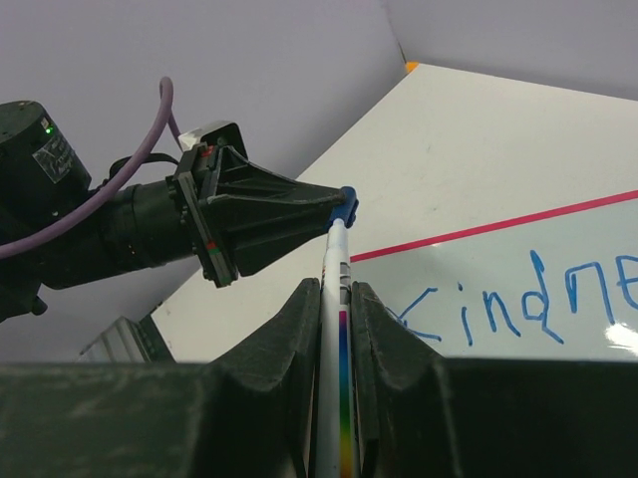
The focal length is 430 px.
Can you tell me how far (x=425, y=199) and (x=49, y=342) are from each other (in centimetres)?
65.1

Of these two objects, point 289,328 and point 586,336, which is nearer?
point 289,328

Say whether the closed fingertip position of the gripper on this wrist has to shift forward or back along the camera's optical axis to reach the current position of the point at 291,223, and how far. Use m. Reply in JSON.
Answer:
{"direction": "forward", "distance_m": 0.123}

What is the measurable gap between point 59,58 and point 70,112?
70 mm

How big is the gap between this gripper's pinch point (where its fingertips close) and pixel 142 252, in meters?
0.188

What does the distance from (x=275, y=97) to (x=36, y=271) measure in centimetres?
57.2

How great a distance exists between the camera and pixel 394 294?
37.4 centimetres

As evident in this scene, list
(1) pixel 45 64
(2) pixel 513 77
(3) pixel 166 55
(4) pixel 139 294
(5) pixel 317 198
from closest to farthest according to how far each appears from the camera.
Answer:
1. (5) pixel 317 198
2. (1) pixel 45 64
3. (3) pixel 166 55
4. (2) pixel 513 77
5. (4) pixel 139 294

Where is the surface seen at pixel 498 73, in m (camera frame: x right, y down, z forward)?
(0.316, -0.291, 0.737)

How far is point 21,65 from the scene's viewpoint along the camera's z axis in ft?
1.858

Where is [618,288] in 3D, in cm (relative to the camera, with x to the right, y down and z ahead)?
(21.7, 3.6, 29.9)

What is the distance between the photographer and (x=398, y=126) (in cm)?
77.1

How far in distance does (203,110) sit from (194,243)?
0.509m

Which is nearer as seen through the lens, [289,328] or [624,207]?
[289,328]

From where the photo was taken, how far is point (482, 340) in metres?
0.336

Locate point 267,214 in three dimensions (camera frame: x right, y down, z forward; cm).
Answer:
(-3.1, -1.5, 26.3)

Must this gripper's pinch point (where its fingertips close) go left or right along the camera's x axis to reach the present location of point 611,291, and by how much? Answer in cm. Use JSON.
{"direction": "right", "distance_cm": 20.8}

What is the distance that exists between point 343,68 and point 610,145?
492 mm

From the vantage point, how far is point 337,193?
26.7 centimetres

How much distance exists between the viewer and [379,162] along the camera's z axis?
0.733 meters

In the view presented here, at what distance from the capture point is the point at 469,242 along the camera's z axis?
1.152 feet

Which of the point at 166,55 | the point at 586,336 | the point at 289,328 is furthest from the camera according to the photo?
the point at 166,55

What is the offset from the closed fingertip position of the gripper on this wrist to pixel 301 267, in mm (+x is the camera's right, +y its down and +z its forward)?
(-31, 25, 509)

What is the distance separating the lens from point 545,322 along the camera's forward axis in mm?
318

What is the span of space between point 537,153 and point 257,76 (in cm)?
46.9

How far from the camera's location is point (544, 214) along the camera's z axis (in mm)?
328

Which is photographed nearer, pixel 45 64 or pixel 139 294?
pixel 45 64
